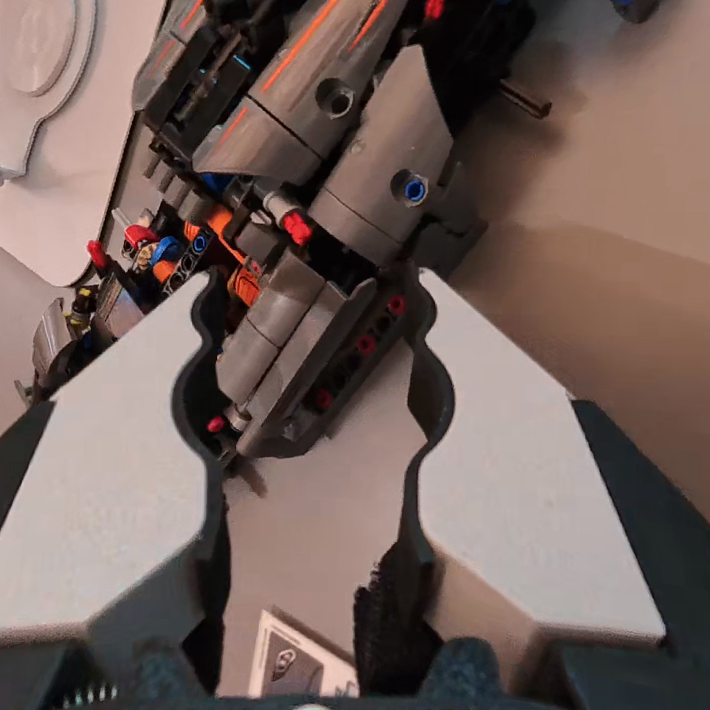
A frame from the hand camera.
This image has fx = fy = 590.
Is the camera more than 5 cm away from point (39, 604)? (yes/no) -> Yes.
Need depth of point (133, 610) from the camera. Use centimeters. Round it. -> 6 cm.
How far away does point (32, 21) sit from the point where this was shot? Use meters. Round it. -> 0.28 m.
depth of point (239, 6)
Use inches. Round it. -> 6 in.
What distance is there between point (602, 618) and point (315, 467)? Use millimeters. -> 146 mm.
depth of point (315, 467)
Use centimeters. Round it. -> 21 cm.
